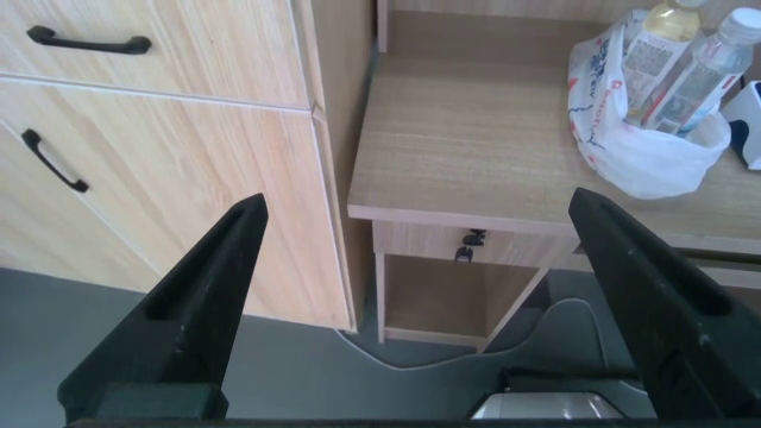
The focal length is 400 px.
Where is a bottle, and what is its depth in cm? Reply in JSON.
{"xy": [685, 99], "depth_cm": 46.2}
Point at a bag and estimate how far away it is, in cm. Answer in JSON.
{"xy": [654, 162], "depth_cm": 46.1}
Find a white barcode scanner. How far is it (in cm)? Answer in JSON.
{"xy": [741, 111], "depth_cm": 55.2}
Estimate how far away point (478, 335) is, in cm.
101.9
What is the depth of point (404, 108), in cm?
60.3
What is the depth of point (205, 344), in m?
0.088
